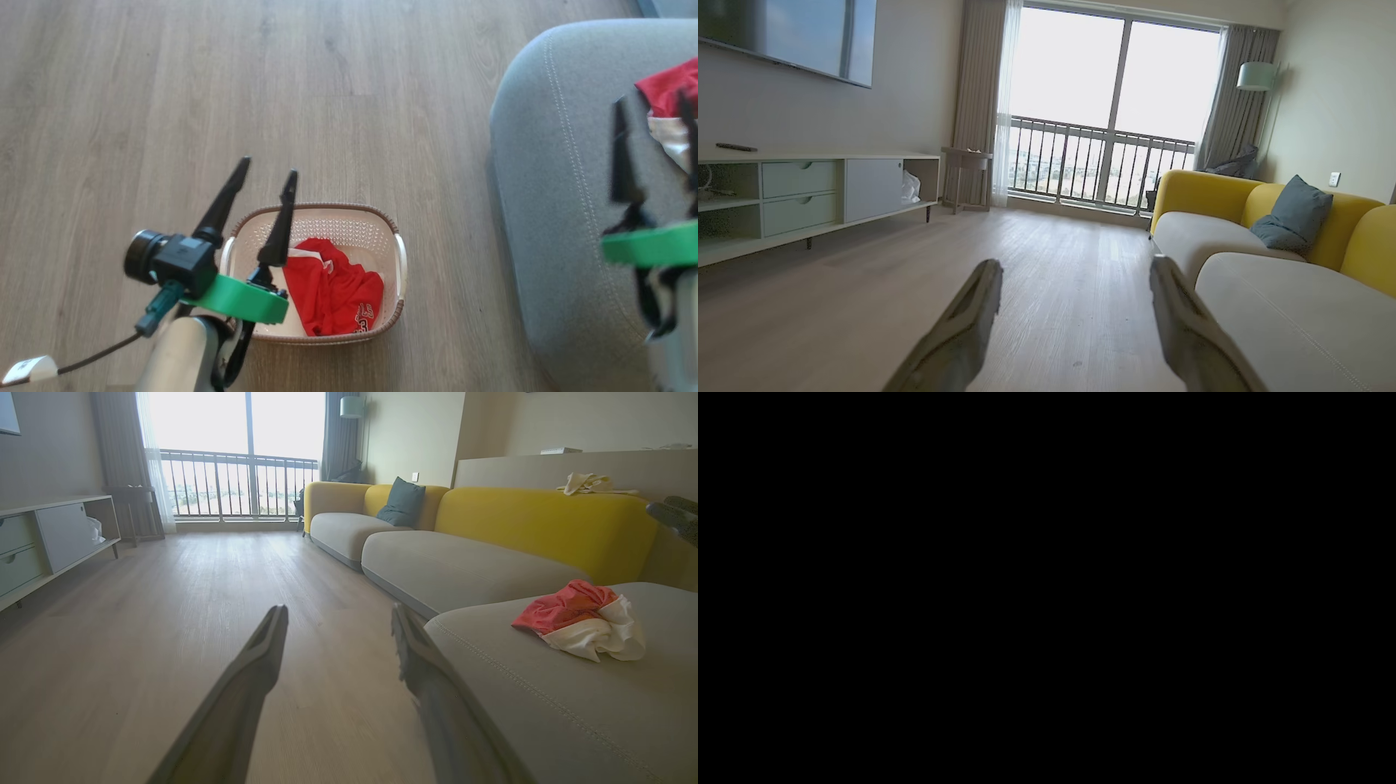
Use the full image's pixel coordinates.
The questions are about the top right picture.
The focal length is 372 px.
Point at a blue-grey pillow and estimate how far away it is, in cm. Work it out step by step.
Location: (1293, 220)
Opposite edges: (1271, 247), (1320, 190)
Apparent size = √((1320 − 1271)² + (247 − 190)²) = 75 px
Physical size ≈ 34.3 cm
Distance = focal length × physical size ÷ apparent size = 372 × 34.3 ÷ 75 = 170.1 cm
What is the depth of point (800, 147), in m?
1.880
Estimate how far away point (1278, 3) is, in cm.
333.0
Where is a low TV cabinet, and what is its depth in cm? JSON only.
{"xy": [768, 194], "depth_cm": 136.6}
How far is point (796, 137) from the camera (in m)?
1.845
